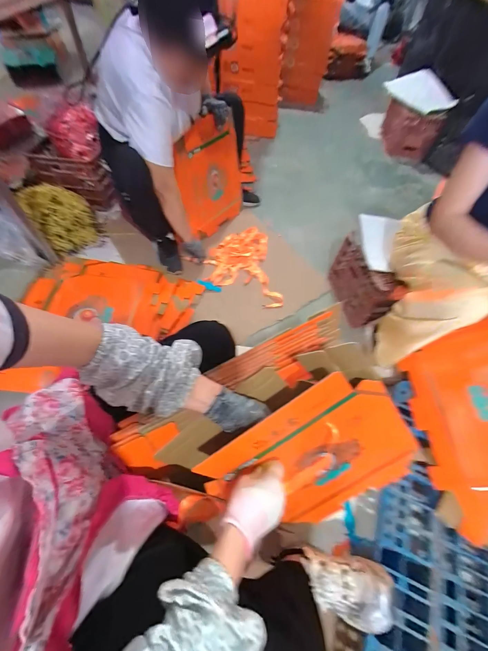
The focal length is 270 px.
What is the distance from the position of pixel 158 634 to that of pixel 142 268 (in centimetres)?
104.0

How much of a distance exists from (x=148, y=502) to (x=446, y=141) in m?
2.358

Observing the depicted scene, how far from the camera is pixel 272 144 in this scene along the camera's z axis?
1.896 metres

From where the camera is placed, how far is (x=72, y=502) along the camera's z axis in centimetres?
34.5

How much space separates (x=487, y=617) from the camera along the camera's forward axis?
551 mm

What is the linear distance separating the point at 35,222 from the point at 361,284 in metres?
1.377

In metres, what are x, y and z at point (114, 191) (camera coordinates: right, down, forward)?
(-0.641, -0.661, 1.310)

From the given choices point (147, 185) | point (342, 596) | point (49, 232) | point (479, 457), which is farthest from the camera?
point (49, 232)

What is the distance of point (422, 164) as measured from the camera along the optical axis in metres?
1.793

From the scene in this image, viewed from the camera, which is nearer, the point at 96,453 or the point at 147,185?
the point at 96,453

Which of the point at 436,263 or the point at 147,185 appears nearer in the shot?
the point at 436,263

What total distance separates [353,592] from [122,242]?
1.489 metres

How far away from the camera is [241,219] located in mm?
1494

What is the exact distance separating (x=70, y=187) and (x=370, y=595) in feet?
5.974

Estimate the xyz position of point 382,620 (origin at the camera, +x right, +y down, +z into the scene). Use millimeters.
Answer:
(249, 532, 478)

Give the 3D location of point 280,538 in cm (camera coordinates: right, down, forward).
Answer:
(9.2, 54.0, 67.2)

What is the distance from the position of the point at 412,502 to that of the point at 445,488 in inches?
3.21

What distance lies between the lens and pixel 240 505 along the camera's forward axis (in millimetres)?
367

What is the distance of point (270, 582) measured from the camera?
464 millimetres

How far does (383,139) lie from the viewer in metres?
1.791

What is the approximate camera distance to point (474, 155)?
0.552m

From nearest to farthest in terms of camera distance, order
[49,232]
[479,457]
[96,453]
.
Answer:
1. [96,453]
2. [479,457]
3. [49,232]

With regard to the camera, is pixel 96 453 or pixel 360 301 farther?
pixel 360 301
